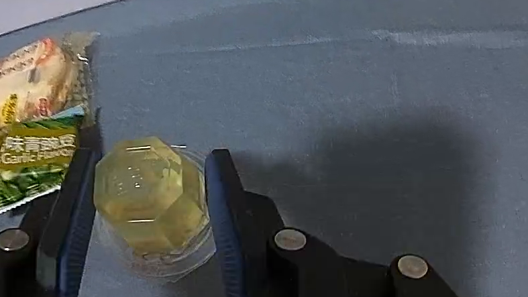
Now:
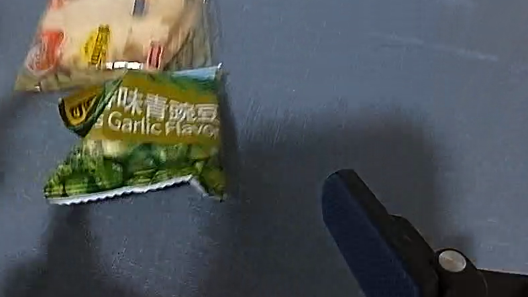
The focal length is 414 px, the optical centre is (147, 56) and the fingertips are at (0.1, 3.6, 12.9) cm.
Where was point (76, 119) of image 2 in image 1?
out of view
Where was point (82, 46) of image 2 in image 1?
[1, 111]
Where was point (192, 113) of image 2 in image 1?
[56, 143]
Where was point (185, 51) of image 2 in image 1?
[69, 99]
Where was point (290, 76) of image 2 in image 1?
[144, 99]
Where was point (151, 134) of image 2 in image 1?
[29, 162]
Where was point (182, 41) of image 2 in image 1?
[66, 92]
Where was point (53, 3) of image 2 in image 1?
out of view
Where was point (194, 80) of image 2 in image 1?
[62, 119]
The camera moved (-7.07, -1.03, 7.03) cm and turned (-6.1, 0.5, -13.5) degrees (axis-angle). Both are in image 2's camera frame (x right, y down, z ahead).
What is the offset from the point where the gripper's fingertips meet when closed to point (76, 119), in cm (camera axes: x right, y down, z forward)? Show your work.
In image 1: out of view, so can't triangulate
Depth by eye ≈ 13.8 cm
Right of the camera = (x − centre x) × depth / focal length = (76 − 147) × 13.8 / 414 = -2.4 cm
Down from the camera = (y − centre y) × depth / focal length = (119 − 56) × 13.8 / 414 = 2.1 cm
Offset = (right, down, depth) − fingertips = (-2.4, 2.1, 13.8) − (0.1, 3.6, 12.9) = (-2.5, -1.5, 0.9) cm
Between the fingers? maybe
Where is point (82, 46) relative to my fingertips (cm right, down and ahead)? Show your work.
In image 1: (1, 111)
Lens distortion: too large to triangulate
Depth by eye ≈ 18.8 cm
Right of the camera = (x − centre x) × depth / focal length = (82 − 147) × 18.8 / 414 = -3.0 cm
Down from the camera = (y − centre y) × depth / focal length = (46 − 56) × 18.8 / 414 = -0.5 cm
Offset = (right, down, depth) − fingertips = (-3.0, -0.5, 18.8) − (0.1, 3.6, 12.9) = (-3.1, -4.1, 5.9) cm
Between the fingers? no
